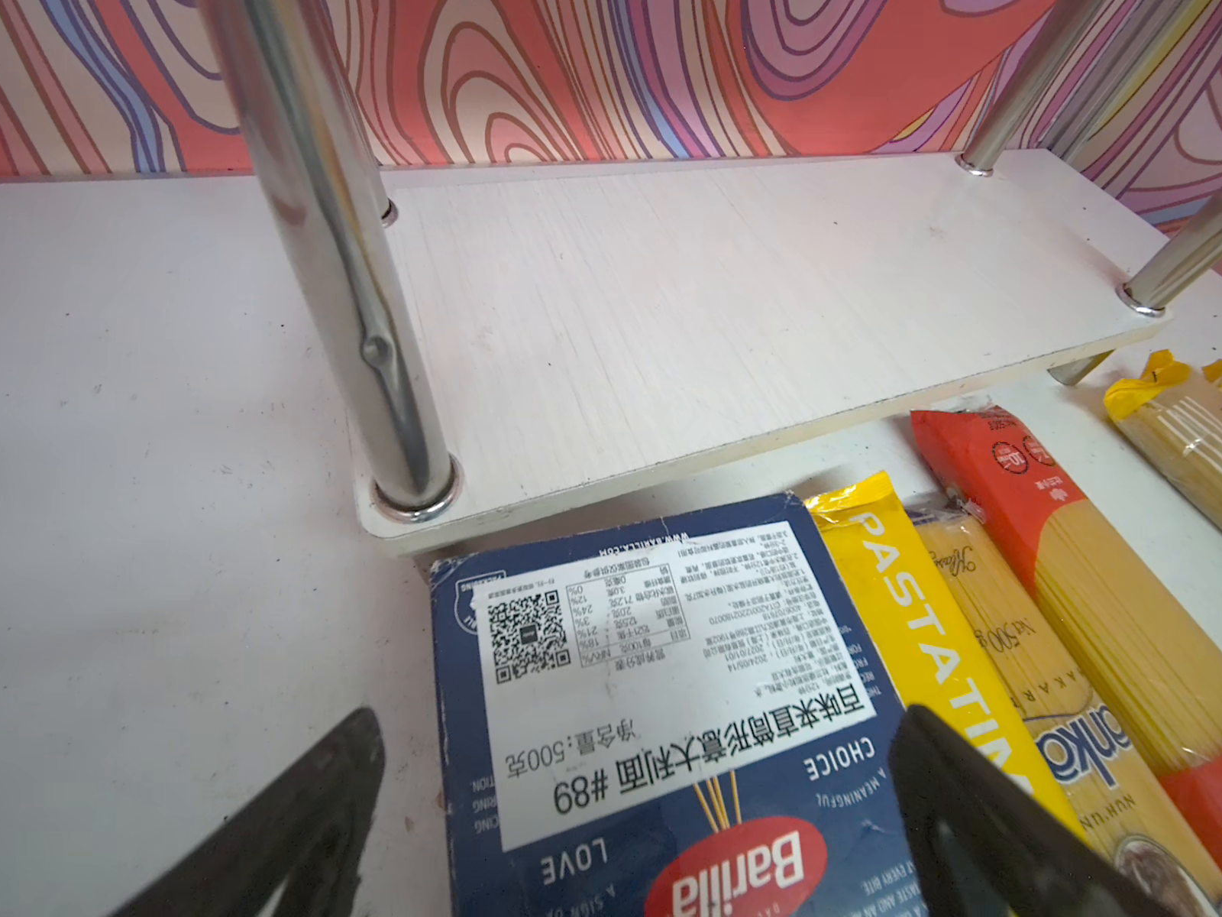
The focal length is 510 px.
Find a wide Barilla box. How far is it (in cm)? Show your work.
Position in the image: (667, 698)
Endpoints: (441, 740), (899, 701)
Span in pixels = √((899 - 441)² + (740 - 701)²) = 460 px
True span ≈ 14.1 cm
Depth = focal length × true span / span in pixels = 510 × 14.1 / 460 = 15.6 cm
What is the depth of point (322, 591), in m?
0.226
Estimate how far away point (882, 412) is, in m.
0.254
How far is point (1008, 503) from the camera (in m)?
0.282
